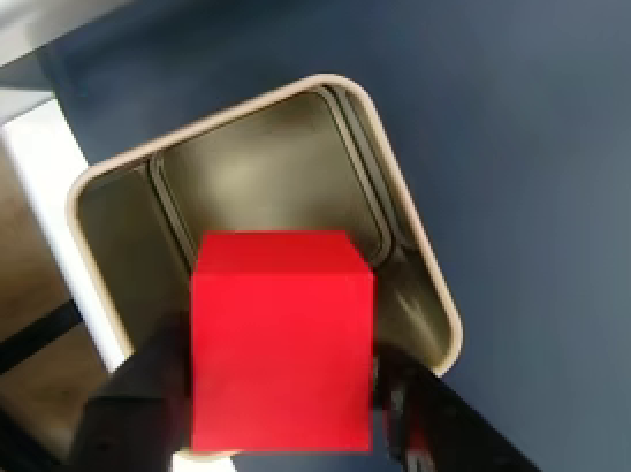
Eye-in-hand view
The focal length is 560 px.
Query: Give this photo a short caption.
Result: Red cube above an open container
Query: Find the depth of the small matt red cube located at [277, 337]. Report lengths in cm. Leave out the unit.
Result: 11.9
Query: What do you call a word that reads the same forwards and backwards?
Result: A palindrome
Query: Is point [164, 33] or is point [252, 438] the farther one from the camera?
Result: point [164, 33]
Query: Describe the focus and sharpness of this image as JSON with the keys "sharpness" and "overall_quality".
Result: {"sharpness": "soft, slightly blurry", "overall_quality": "low resolution but clear enough to make out the main objects"}
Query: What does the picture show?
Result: A red cube is held between dark gripper fingers over an open, rounded-corner container with a pale rim, on a dark blue-grey surface.
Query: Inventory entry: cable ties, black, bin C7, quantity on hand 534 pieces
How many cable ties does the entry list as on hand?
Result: 534 pieces
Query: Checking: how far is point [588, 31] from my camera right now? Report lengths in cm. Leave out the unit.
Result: 18.9
